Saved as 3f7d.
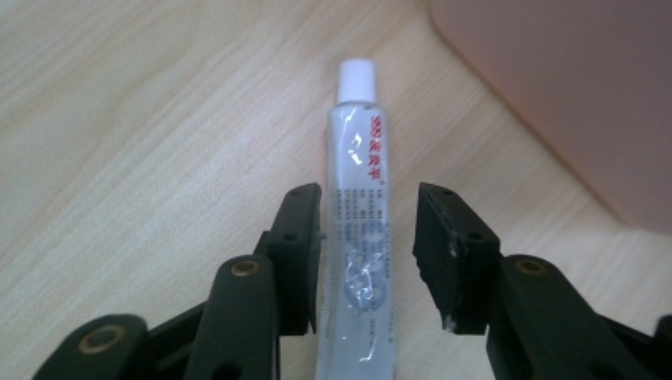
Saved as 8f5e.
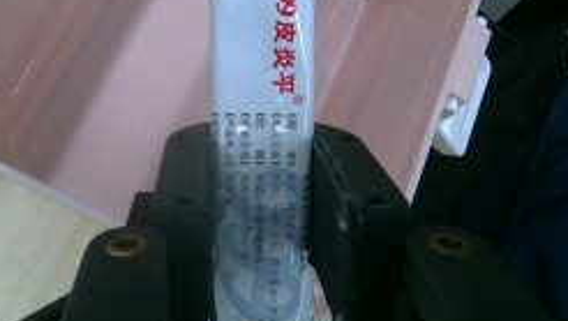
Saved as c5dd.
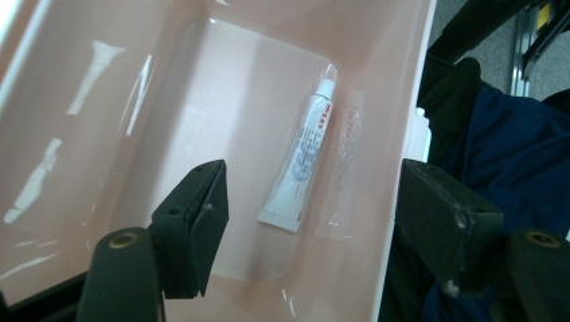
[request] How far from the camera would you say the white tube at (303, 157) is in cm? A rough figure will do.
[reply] 24 centimeters
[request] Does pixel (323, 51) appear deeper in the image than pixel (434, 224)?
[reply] yes
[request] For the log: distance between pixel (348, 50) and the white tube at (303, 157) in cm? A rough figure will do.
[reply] 10 centimeters
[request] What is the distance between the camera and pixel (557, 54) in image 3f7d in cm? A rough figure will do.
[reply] 11 centimeters
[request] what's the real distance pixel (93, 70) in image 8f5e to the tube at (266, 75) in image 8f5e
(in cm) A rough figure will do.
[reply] 21 centimeters
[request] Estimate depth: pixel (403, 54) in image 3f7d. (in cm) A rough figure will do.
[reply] 14 centimeters
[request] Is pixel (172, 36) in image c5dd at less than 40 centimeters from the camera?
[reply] yes
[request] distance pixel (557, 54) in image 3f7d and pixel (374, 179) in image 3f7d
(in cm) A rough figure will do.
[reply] 7 centimeters
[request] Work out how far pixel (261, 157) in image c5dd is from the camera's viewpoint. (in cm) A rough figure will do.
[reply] 25 centimeters
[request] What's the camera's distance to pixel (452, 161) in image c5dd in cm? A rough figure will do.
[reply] 33 centimeters
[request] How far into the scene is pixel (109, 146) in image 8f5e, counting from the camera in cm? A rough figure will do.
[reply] 27 centimeters
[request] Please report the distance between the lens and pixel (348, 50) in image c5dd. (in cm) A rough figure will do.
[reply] 24 centimeters
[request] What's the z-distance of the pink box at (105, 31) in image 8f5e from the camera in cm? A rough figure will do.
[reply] 27 centimeters
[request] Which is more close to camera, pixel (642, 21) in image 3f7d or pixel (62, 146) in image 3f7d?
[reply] pixel (642, 21) in image 3f7d
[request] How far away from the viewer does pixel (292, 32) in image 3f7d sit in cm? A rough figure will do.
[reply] 14 centimeters
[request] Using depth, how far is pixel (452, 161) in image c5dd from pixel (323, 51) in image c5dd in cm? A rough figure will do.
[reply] 20 centimeters
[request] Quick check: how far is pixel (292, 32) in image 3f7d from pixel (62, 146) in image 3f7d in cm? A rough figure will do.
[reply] 10 centimeters
